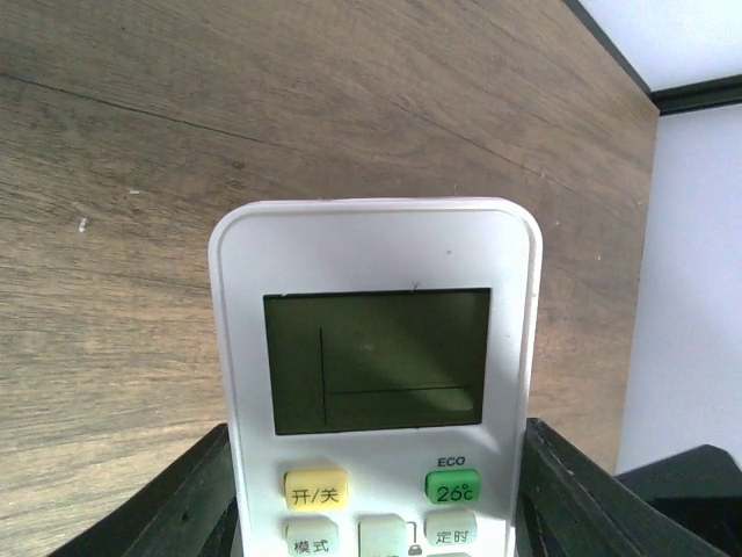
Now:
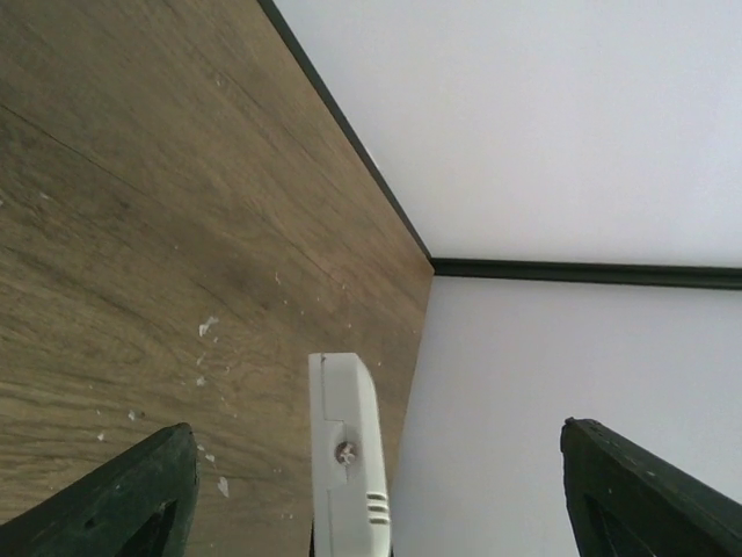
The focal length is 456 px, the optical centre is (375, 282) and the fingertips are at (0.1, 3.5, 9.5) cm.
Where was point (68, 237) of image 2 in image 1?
[182, 234]
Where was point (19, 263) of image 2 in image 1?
[135, 289]
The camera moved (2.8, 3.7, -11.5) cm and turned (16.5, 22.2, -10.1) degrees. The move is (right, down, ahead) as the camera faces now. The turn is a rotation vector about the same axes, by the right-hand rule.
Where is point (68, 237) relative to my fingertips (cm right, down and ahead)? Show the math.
In image 1: (182, 234)
Lens distortion: small
Corrected for the turn = (182, 234) rotated by (-16.5, -22.2, 10.1) degrees = (-79, 310)
Shift in x = -79 - 68 = -147 px
Pixels from centre = -79 - 375 = -454 px
Depth = (focal length * move right - pixels from centre * move ahead) / shift = (456 * 2.8 - (-454) * (-11.5)) / (-147) = (1276.8 - 5221) / (-147) = -3944.2 / (-147) = 26.8 cm
Right of the camera: about -18.3 cm
Down from the camera: about -2.7 cm
Offset = (right, down, depth) - fingertips = (-18.3, -2.7, 26.8) - (0.1, 3.5, 9.5) = (-18.4, -6.2, 17.3) cm
Would closing now pinch that exact spot? no
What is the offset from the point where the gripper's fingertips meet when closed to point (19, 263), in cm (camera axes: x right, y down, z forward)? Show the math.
In image 1: (135, 289)
Lens distortion: small
Corrected for the turn = (135, 289) rotated by (-16.5, -22.2, 10.1) degrees = (-197, 373)
Shift in x = -197 - 19 = -216 px
Pixels from centre = -197 - 375 = -572 px
Depth = (focal length * move right - pixels from centre * move ahead) / shift = (456 * 2.8 - (-572) * (-11.5)) / (-216) = (1276.8 - 6578) / (-216) = -5301.2 / (-216) = 24.5 cm
Right of the camera: about -19.5 cm
Down from the camera: about -1.0 cm
Offset = (right, down, depth) - fingertips = (-19.5, -1.0, 24.5) - (0.1, 3.5, 9.5) = (-19.6, -4.5, 15.0) cm
Would closing now pinch that exact spot? no
